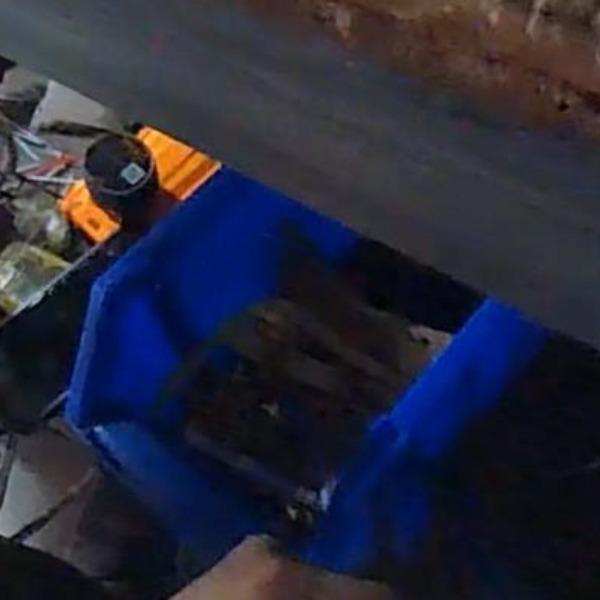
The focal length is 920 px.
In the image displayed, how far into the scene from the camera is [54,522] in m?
0.832

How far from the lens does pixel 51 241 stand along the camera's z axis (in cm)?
74.1

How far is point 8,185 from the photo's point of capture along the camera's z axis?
727 mm

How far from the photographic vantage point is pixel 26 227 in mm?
734

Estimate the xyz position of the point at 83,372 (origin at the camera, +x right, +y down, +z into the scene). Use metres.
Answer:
(-0.135, 0.045, 0.567)

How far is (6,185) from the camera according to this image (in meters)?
0.726

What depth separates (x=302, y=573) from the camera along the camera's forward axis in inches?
12.47

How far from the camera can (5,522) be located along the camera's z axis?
2.663 feet

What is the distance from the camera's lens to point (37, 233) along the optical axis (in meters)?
0.739

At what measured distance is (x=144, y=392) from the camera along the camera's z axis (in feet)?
1.949

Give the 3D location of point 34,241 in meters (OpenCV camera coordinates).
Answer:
(-0.217, -0.048, 0.737)
